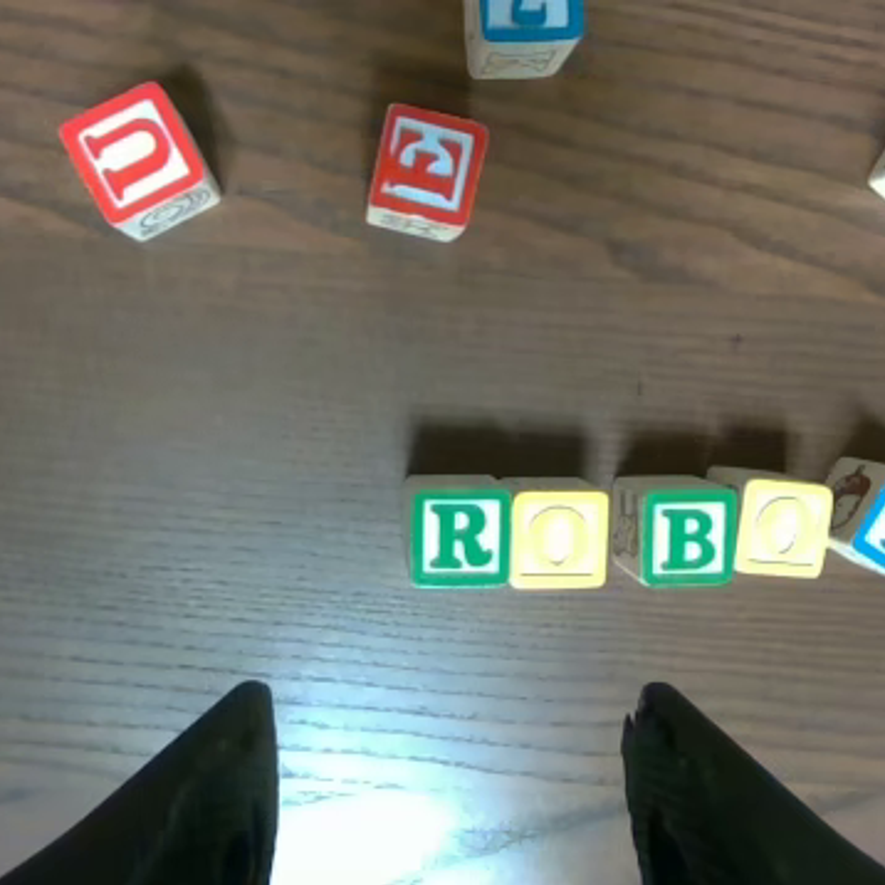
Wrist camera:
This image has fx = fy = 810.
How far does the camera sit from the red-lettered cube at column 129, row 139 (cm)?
Seen from the camera, the red-lettered cube at column 129, row 139 lies at a depth of 21.8 centimetres.
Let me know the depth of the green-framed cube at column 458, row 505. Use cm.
Measured from the camera, the green-framed cube at column 458, row 505 is 24.0 centimetres away.
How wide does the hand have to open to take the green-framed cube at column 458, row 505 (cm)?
The physical width of the green-framed cube at column 458, row 505 comes out to 3.0 centimetres.
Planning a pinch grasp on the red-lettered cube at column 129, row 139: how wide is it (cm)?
The physical width of the red-lettered cube at column 129, row 139 comes out to 3.1 centimetres.
